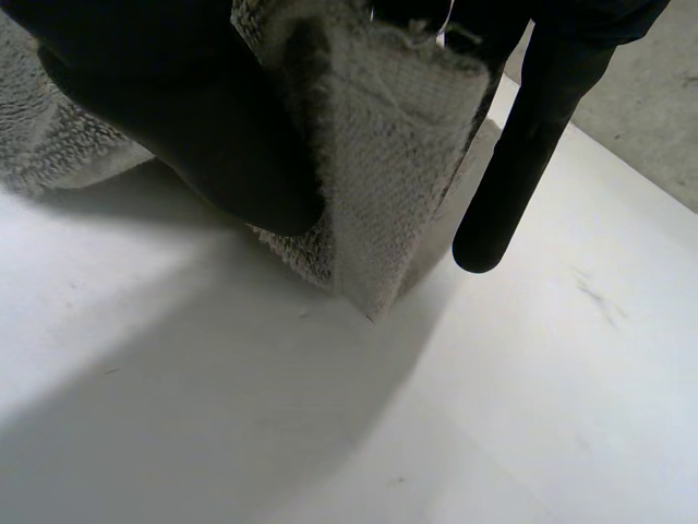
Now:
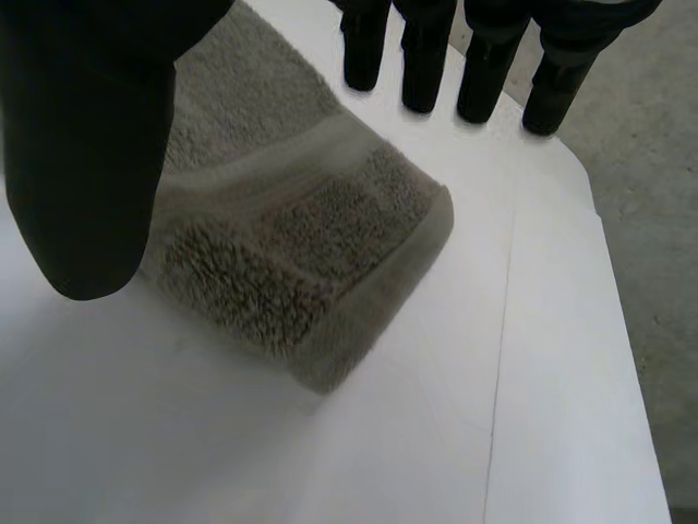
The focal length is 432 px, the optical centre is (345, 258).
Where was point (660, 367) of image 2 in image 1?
out of view
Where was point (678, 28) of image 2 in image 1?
out of view
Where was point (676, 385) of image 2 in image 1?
out of view
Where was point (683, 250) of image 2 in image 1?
out of view
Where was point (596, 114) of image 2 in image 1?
out of view
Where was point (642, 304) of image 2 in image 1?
out of view
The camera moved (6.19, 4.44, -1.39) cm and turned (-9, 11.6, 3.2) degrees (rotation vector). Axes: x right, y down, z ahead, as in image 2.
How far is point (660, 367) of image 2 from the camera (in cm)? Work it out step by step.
Match in image 1: out of view, so can't triangulate
Depth by eye ≈ 77.9 cm
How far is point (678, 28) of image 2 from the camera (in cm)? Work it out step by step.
Match in image 1: out of view, so can't triangulate
Depth by eye ≈ 50.9 cm
